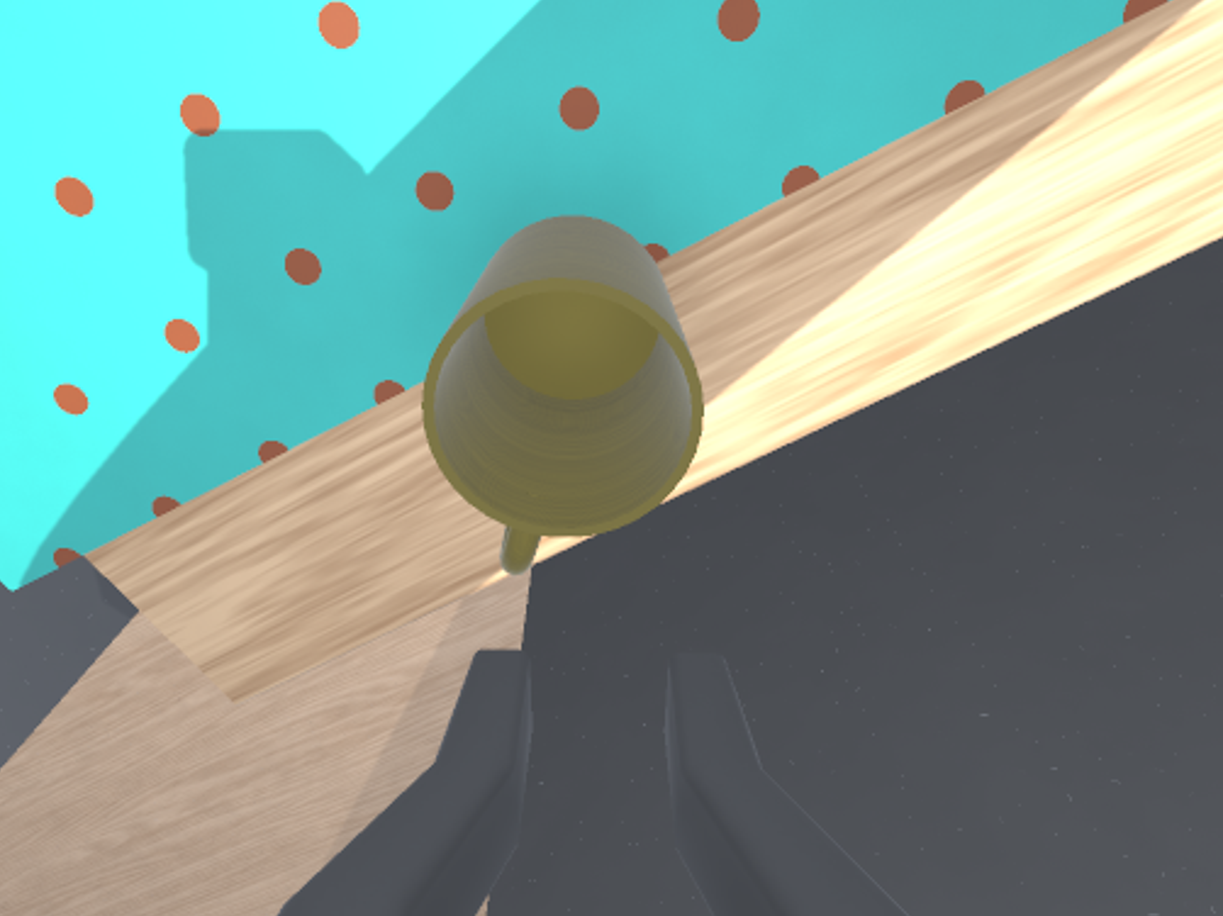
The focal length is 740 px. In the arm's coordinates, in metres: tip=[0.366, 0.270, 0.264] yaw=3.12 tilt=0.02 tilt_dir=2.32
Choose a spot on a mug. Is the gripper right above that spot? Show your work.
Mug: at (563, 388)
Spot straight below the gripper: (595, 359)
Gap right in the image ≈ -0.012 m
Gap up in the image ≈ -0.011 m
Image right, in the arm's axes = (cos(yaw), sin(yaw)) = (cos(3.12), sin(3.12)) = (-1.000, 0.022)
Image up, in the arm's axes = (-sin(yaw), cos(yaw)) = (-0.022, -1.000)
Move = gap right × image right + gap up × image up = -0.012 × (-1.000, 0.022) + (-0.011) × (-0.022, -1.000) = (0.012, 0.011) m
Goal = tip + move = (0.366, 0.270) + (0.012, 0.011) = (0.378, 0.281) m
Distance to move = √(0.012² + 0.011²) = 0.016 m
Lined up (within 0.02 m)? 0.016 < 0.02, so yes
